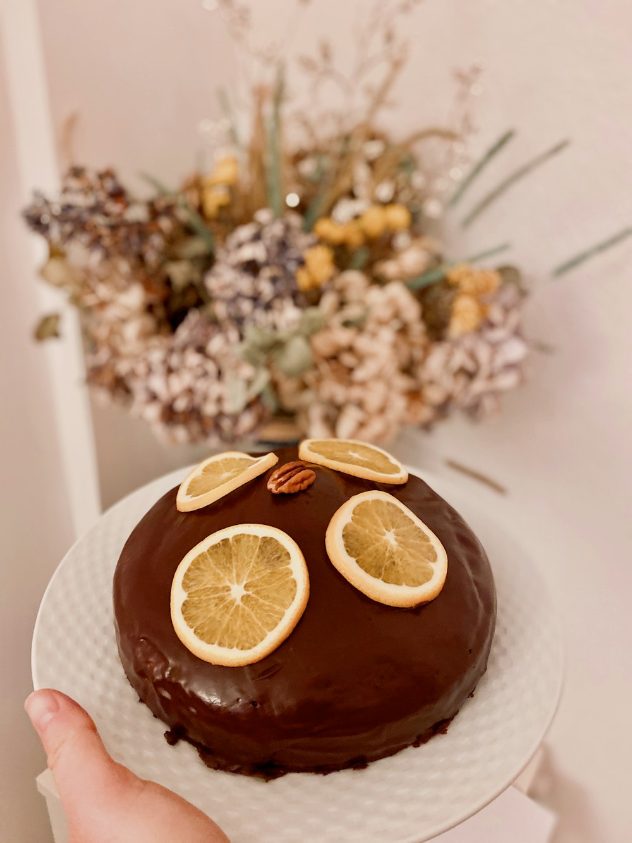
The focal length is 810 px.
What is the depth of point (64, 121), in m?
0.629
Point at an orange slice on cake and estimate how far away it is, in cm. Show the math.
Pixel: (239, 594)
Edges: (189, 649), (289, 536)
Apparent span = √((289 − 189)² + (649 − 536)²) = 151 px
Actual span ≈ 7.0 cm
Depth = focal length × actual span ÷ apparent span = 810 × 7.0 ÷ 151 = 37.5 cm
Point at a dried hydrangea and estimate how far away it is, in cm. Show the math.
Pixel: (191, 384)
Edges: (93, 357), (267, 413)
Apparent span = √((267 − 93)² + (413 − 357)²) = 183 px
Actual span ≈ 12.6 cm
Depth = focal length × actual span ÷ apparent span = 810 × 12.6 ÷ 183 = 55.8 cm
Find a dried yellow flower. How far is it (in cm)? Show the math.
Pixel: (474, 280)
Edges: (446, 275), (500, 285)
Apparent span = √((500 − 446)² + (285 − 275)²) = 55 px
Actual span ≈ 3.9 cm
Depth = focal length × actual span ÷ apparent span = 810 × 3.9 ÷ 55 = 57.4 cm
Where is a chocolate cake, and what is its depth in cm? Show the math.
Pixel: (326, 654)
Edges: (117, 634), (488, 644)
Apparent span = √((488 − 117)² + (644 − 634)²) = 371 px
Actual span ≈ 17.5 cm
Depth = focal length × actual span ÷ apparent span = 810 × 17.5 ÷ 371 = 38.2 cm
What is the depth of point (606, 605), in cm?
66.9
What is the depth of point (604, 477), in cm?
64.4
